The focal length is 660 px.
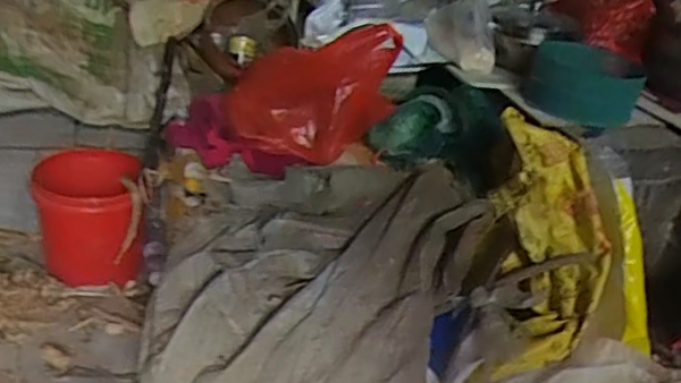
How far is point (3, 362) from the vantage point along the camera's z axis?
46.09 inches

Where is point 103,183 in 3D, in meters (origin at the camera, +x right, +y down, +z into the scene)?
(-0.465, -0.017, 1.292)

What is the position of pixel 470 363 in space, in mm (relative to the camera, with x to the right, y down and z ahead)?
(228, 301, 1152)

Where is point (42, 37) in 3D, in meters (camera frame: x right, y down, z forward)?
(-0.541, -0.279, 1.193)

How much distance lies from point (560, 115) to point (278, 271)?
0.722 metres

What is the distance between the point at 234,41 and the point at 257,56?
5.6 cm

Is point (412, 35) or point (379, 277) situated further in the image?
point (412, 35)

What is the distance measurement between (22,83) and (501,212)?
92.2 cm

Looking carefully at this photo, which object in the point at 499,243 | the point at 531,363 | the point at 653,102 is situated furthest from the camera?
the point at 653,102

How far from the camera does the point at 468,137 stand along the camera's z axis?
1.339 m

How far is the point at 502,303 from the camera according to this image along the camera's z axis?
121.0cm

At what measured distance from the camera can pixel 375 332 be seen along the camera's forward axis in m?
0.959

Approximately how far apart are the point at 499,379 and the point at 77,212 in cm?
84.2

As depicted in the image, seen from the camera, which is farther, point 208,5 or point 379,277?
point 208,5

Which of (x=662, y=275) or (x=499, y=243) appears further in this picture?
(x=662, y=275)

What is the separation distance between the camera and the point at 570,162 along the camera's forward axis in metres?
1.203

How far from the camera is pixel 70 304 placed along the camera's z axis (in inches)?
51.93

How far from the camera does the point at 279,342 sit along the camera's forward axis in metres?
0.962

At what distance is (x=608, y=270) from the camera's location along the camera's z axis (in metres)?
1.216

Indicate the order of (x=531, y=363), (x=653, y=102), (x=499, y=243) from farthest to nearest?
(x=653, y=102) > (x=499, y=243) > (x=531, y=363)

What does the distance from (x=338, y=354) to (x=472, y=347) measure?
31.2 centimetres

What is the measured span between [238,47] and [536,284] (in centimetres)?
75.6

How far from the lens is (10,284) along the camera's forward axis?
4.271ft
